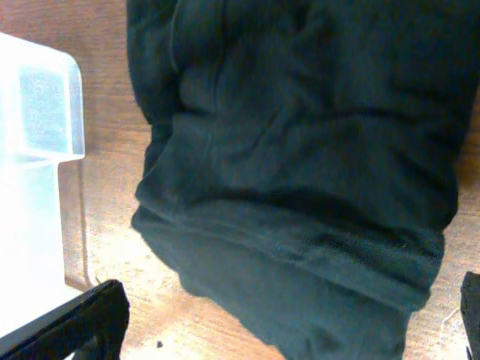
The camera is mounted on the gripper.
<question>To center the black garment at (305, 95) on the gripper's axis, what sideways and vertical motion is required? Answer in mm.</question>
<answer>9mm right and 47mm up.</answer>
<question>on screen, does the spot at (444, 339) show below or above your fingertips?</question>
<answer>Below.</answer>
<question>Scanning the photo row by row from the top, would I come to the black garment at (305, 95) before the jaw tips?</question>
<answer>Yes.</answer>
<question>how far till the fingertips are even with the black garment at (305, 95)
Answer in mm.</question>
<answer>Roughly 60mm.</answer>
